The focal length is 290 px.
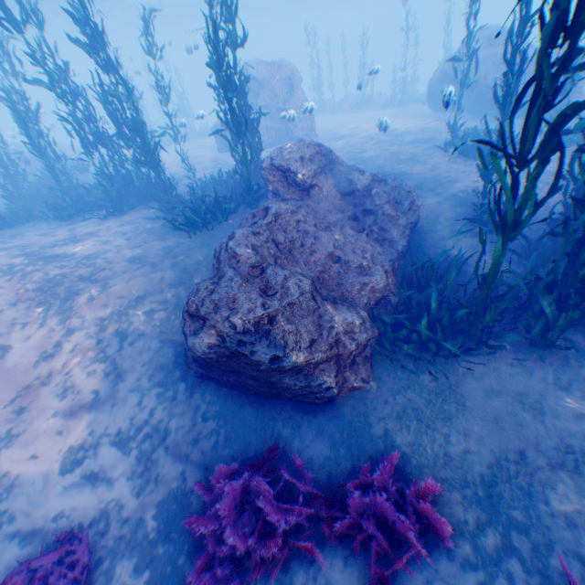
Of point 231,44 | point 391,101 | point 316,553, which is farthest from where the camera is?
point 391,101

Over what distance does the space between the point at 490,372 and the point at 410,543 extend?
299cm

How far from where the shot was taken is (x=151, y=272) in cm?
738

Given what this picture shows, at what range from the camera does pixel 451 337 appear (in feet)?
18.5

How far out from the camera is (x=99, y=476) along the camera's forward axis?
16.0 feet

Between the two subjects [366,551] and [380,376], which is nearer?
[366,551]

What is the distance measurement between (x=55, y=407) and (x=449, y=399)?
6949mm

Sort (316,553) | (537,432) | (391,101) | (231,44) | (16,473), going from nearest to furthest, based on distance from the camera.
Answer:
1. (316,553)
2. (537,432)
3. (16,473)
4. (231,44)
5. (391,101)

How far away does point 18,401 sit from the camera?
5.45 m

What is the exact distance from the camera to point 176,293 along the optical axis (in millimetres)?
6879

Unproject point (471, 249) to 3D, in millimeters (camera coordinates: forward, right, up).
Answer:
(6785, 4145, 986)

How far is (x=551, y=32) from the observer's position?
2736 mm

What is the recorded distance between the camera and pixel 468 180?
8688mm

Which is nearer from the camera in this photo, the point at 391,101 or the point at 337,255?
the point at 337,255

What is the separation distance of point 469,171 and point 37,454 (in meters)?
12.7

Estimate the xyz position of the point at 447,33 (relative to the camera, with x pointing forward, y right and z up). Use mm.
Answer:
(23953, 12688, 21221)

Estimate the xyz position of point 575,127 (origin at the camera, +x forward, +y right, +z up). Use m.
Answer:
(4.90, 4.74, 2.76)

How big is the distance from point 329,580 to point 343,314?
3445mm

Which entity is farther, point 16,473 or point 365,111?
point 365,111

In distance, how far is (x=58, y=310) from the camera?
6.64m

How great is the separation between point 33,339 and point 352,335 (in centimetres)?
663

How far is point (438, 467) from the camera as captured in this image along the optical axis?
4.01 metres

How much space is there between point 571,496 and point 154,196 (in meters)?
11.8
